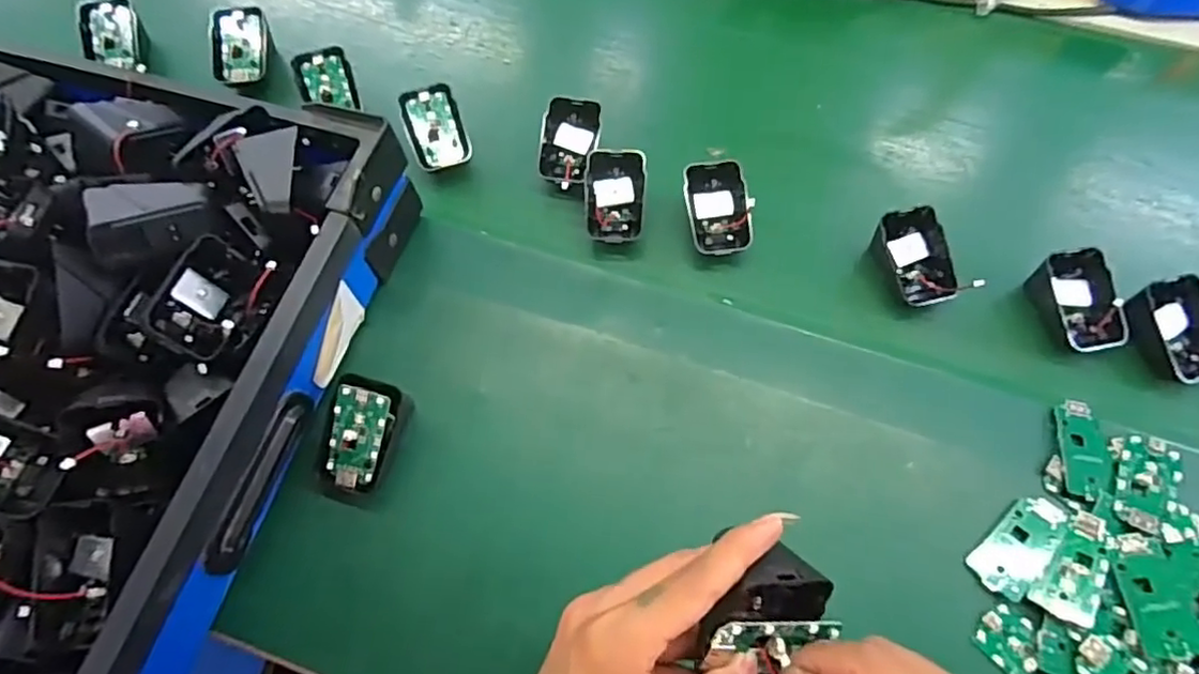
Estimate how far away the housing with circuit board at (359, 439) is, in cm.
40.0
